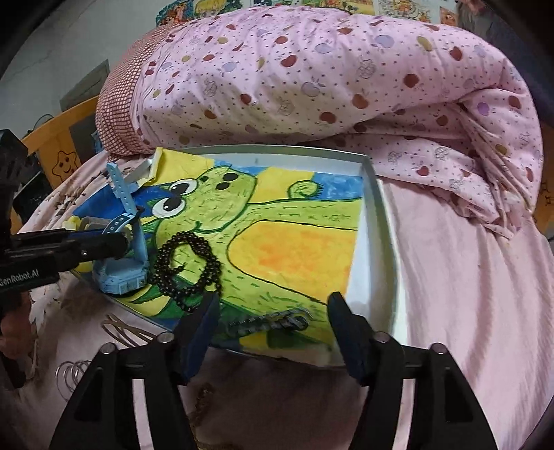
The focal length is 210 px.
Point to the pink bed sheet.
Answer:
[467,277]

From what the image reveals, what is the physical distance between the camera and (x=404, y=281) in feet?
0.507

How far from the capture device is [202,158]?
0.308 meters

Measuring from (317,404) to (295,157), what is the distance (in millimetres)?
276

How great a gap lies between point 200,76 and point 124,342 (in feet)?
1.052

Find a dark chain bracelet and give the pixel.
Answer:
(273, 322)

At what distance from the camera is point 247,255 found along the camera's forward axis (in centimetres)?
19.1

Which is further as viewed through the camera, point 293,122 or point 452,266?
point 293,122

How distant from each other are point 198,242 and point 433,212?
27.4cm

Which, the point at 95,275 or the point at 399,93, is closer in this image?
the point at 95,275

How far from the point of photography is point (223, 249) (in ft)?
0.650

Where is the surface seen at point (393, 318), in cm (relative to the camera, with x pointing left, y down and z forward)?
(-7.2, 4.7, 10.7)

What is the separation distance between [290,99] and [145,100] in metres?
0.251

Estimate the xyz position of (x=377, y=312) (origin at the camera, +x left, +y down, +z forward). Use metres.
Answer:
(-0.073, 0.050, 0.131)

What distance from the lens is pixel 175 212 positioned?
0.245 m

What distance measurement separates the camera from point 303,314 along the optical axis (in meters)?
0.146

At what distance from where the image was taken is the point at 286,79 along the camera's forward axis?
0.187m

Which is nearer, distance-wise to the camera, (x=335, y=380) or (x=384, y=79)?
(x=335, y=380)

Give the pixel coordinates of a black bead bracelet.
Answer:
[188, 268]

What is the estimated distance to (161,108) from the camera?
25.0 cm
